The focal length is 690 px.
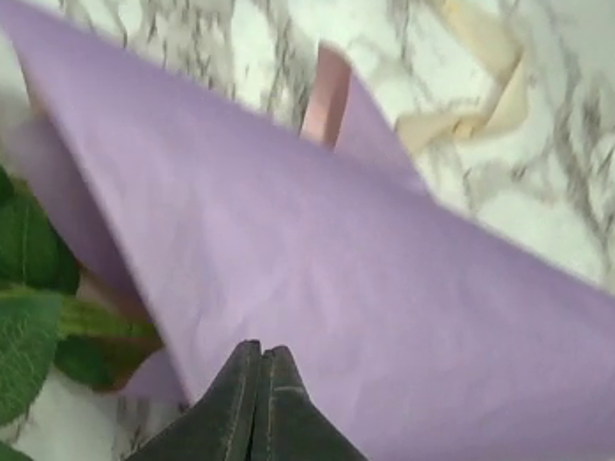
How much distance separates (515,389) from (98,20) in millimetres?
264

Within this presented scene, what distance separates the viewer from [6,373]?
0.20m

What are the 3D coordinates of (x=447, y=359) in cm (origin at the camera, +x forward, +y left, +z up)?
(26.6, -5.4, -5.0)

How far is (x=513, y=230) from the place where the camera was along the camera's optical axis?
400mm

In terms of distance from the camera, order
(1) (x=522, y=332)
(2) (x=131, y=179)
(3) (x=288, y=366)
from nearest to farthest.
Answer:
(3) (x=288, y=366)
(2) (x=131, y=179)
(1) (x=522, y=332)

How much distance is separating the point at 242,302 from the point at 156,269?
3.2 cm

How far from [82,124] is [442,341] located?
154 millimetres

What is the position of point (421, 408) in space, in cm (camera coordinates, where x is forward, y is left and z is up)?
(25.8, -4.3, -6.7)

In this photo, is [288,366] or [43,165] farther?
[43,165]

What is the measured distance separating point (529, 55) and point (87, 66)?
0.31 metres

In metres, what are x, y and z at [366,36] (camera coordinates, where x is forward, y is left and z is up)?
(0.409, -0.034, 0.112)

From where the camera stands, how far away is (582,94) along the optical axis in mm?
459

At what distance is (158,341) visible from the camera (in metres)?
0.28

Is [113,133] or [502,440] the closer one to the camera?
[113,133]

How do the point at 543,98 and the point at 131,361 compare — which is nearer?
the point at 131,361

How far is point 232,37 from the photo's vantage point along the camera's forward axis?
0.38 m

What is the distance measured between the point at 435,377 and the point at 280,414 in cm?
17.2

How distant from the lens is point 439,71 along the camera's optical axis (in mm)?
421

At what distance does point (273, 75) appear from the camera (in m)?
0.38

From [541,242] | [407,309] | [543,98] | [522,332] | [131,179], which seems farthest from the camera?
[543,98]

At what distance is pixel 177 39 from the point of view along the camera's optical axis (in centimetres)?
36.3

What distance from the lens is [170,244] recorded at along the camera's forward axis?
0.23 metres

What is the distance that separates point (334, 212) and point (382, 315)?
4.3cm
